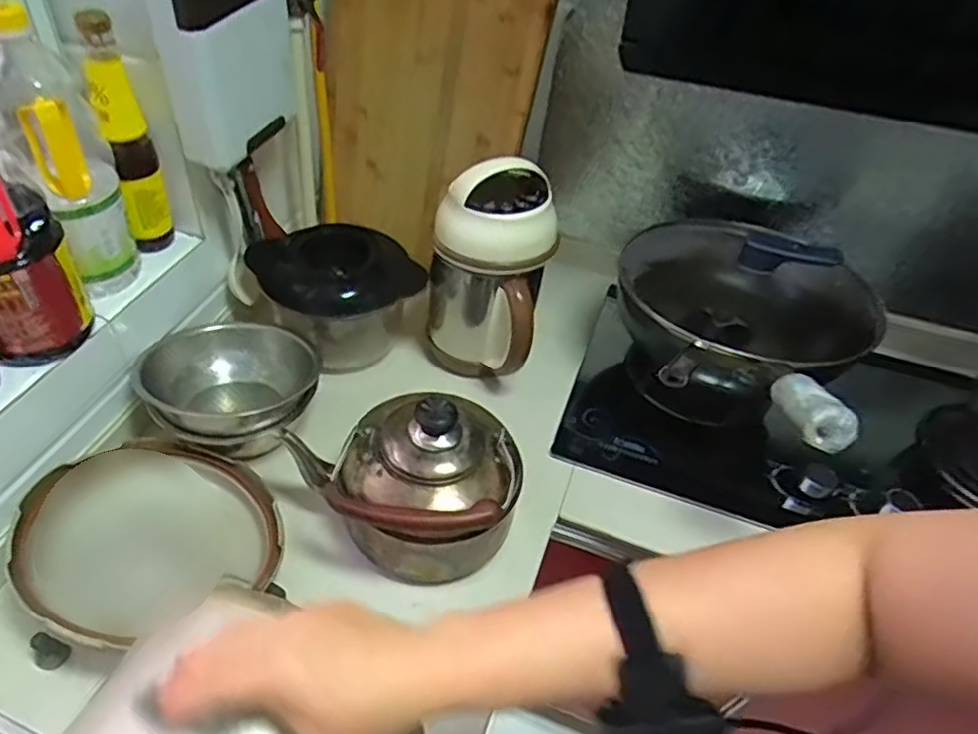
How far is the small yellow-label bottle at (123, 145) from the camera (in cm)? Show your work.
Edges: (85, 9), (162, 251)
True size ≈ 30.4 cm
Apparent size = √((162 - 85)² + (251 - 9)²) = 254 px
Focal length ≈ 630 px
Depth = focal length · true size / apparent size = 630 · 30.4 / 254 = 75.4 cm
